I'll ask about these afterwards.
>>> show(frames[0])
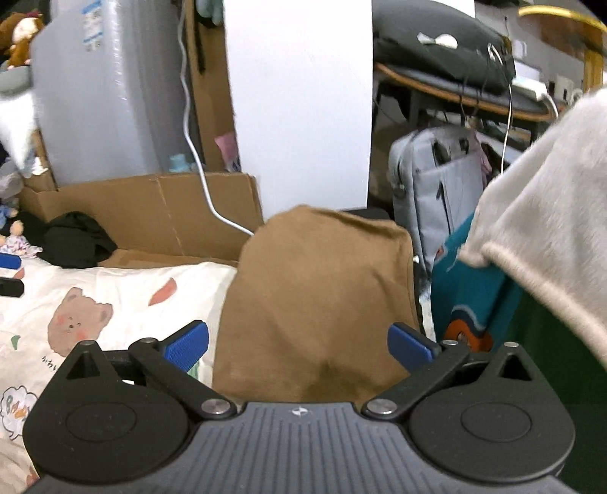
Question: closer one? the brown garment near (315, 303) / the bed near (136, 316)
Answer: the brown garment

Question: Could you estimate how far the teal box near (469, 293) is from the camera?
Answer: 26.0 centimeters

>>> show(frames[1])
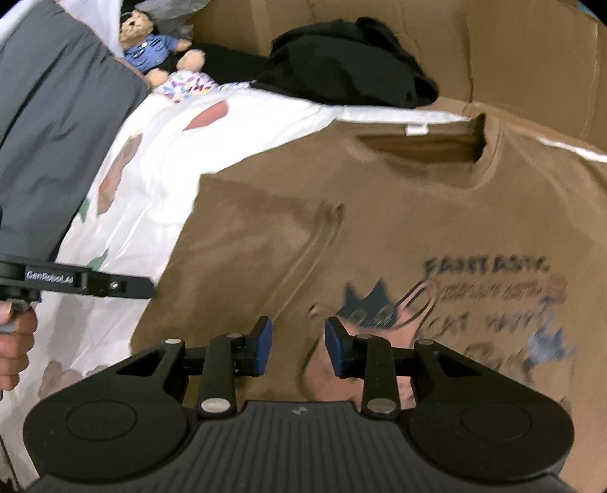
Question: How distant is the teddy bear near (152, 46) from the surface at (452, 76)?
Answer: 65.2 centimeters

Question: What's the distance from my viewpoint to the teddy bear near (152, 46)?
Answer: 45.9 centimeters

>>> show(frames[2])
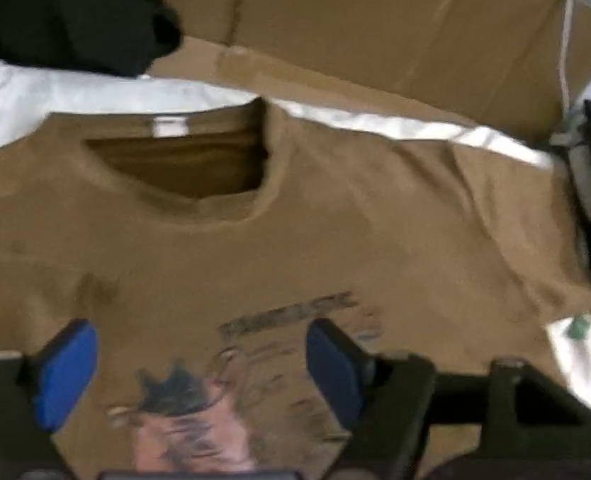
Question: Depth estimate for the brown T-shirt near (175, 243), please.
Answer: 38.5 centimeters

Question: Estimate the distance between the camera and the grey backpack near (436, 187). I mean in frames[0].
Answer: 49.7 centimeters

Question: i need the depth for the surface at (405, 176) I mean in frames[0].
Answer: 47.8 centimeters

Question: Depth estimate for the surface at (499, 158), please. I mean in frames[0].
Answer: 83.8 centimeters

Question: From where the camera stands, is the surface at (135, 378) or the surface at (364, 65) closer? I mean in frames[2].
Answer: the surface at (135, 378)

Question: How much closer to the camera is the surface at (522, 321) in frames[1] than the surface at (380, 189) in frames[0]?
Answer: 57.4 centimeters

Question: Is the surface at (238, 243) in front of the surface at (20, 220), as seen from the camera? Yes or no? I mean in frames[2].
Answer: no

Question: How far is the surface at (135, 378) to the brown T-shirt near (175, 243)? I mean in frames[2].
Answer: 10.8 centimeters

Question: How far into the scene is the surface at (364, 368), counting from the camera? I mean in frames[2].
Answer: 10.3 centimeters

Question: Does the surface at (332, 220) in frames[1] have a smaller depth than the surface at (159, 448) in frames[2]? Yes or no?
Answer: yes

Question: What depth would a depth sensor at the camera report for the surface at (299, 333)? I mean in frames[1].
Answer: 20.6 centimeters

